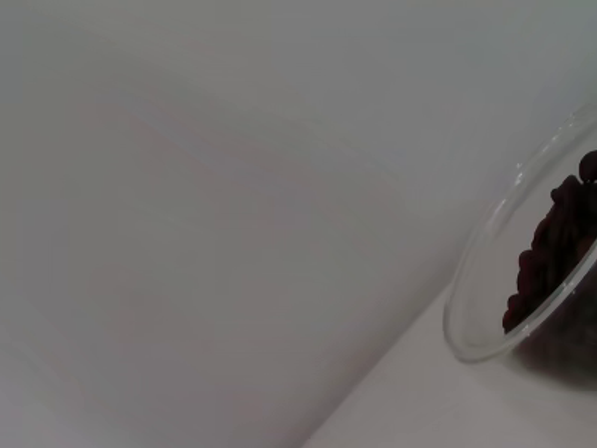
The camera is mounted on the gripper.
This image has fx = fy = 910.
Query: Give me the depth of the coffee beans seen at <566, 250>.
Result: 279 mm.
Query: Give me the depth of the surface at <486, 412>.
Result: 402 mm.
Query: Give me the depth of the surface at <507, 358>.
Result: 253 mm.
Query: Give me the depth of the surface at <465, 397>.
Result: 430 mm.
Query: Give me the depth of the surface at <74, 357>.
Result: 603 mm.
